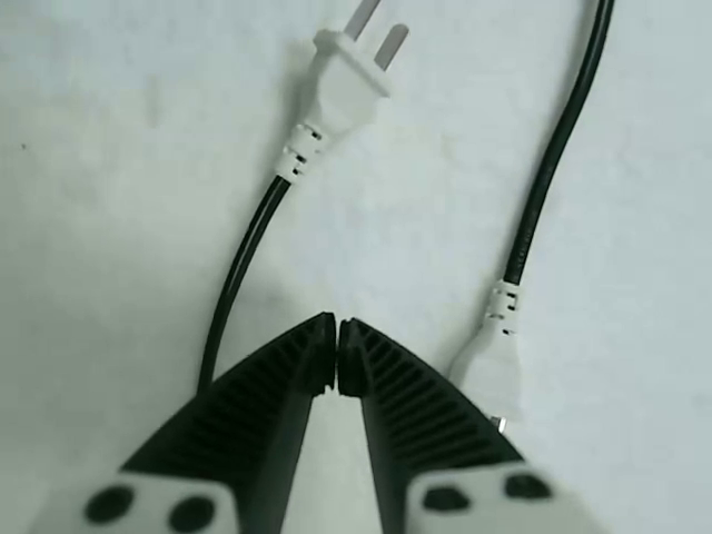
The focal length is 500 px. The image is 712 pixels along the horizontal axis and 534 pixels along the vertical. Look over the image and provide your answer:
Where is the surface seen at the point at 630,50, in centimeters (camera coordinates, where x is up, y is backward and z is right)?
(6.8, -16.3, 9.1)

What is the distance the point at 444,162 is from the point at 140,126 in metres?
0.089

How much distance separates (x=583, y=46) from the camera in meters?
0.161

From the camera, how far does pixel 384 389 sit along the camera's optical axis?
0.328 feet

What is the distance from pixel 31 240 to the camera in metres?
0.138

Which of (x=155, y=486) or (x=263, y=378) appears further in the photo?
(x=263, y=378)

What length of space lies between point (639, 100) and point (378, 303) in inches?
4.22

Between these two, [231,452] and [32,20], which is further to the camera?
[32,20]

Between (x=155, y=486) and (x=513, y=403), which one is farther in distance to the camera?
(x=513, y=403)

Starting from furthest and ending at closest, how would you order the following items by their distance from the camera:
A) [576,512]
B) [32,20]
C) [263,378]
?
[32,20]
[263,378]
[576,512]

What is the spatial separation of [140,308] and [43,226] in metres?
0.034

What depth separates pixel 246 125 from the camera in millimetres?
146

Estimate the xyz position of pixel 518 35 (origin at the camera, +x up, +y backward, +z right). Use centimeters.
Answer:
(7.0, -15.8, 5.3)

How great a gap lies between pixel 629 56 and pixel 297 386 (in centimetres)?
14.8

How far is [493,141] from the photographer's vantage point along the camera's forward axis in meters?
0.157

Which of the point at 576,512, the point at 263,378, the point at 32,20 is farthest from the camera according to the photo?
the point at 32,20

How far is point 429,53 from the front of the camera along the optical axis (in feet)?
0.505

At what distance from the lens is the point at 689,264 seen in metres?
0.166

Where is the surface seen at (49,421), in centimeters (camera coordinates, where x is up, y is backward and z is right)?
(-4.4, -13.9, -8.2)

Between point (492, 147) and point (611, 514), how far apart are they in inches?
4.84

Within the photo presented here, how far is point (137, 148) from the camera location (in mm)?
142

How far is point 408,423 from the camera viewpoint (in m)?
0.091

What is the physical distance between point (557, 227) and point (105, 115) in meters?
0.138
